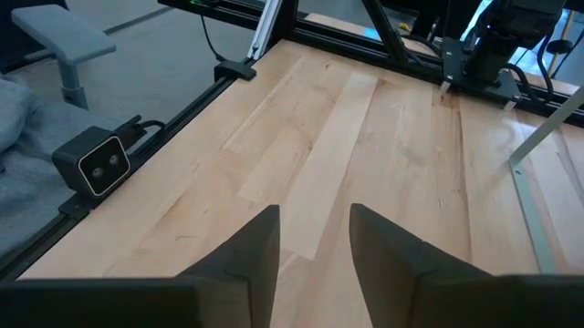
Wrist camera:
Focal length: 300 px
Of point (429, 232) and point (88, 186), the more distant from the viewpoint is point (429, 232).
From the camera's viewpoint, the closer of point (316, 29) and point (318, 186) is point (318, 186).
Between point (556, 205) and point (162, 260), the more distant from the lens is point (556, 205).
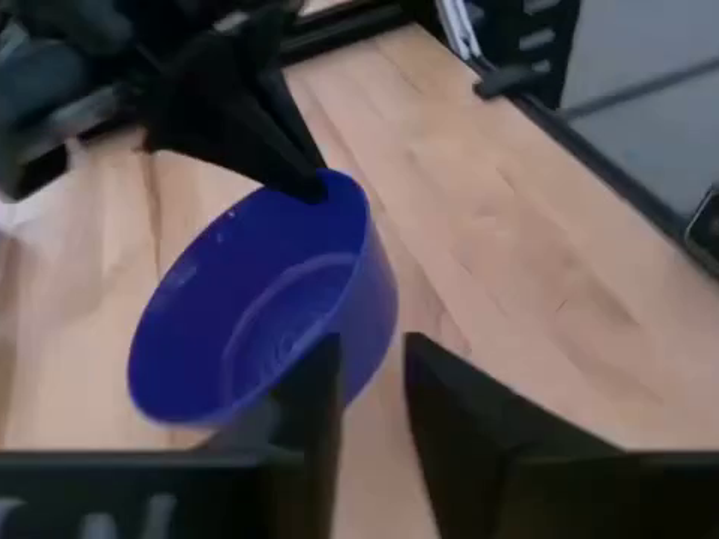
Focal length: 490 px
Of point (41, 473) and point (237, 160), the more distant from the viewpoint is point (237, 160).
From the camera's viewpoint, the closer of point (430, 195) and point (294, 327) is point (294, 327).
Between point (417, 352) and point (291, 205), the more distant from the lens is point (291, 205).
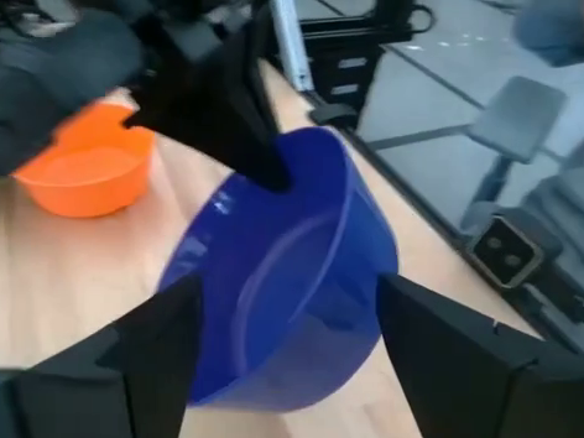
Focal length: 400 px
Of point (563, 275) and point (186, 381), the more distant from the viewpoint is point (563, 275).
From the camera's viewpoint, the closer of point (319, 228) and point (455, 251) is point (319, 228).
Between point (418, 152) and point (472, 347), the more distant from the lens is point (418, 152).
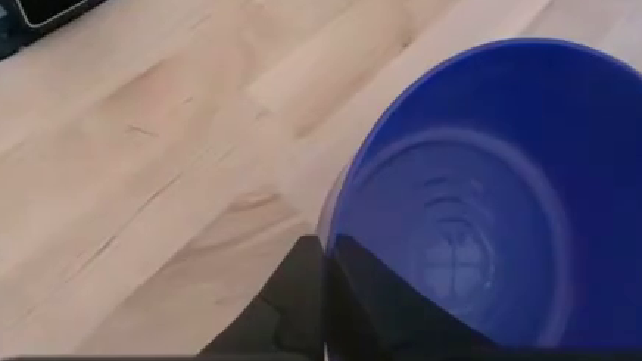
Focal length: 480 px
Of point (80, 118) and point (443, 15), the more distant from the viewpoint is point (443, 15).
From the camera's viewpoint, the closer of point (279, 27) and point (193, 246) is point (193, 246).
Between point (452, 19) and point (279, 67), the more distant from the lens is point (452, 19).
